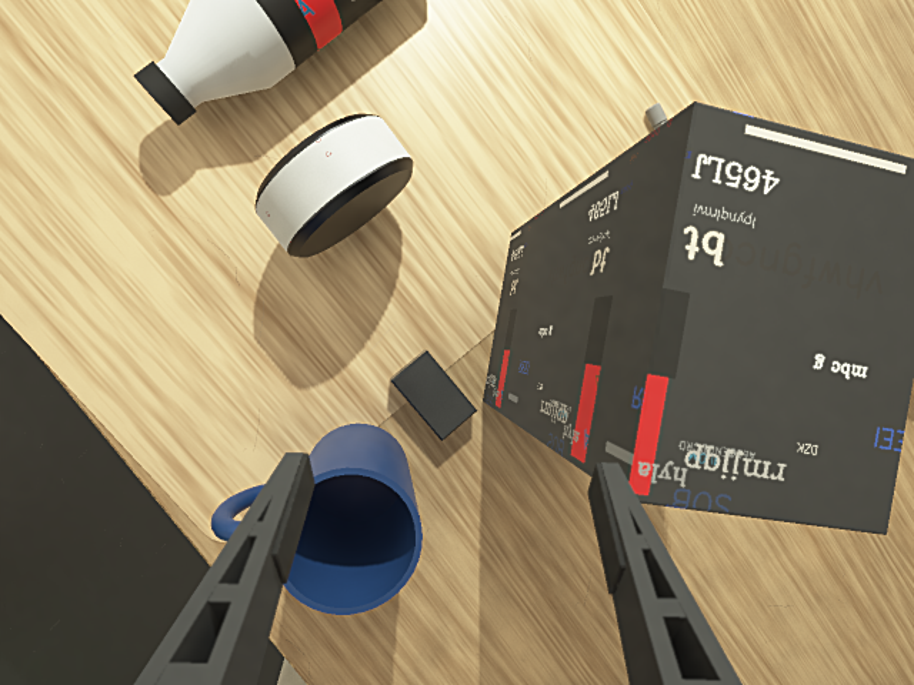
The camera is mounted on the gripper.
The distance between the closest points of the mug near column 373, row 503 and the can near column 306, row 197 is 0.10 m.
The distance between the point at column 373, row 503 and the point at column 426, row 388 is 0.08 m.
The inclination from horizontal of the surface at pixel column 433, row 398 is 0°.
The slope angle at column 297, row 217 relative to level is 39°.
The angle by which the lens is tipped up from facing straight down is 9°.
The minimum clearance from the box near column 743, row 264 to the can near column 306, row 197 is 0.07 m.
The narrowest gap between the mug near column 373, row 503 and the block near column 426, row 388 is 0.02 m.
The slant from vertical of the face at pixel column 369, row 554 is 0°.
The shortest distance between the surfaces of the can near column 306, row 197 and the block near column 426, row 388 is 0.09 m.
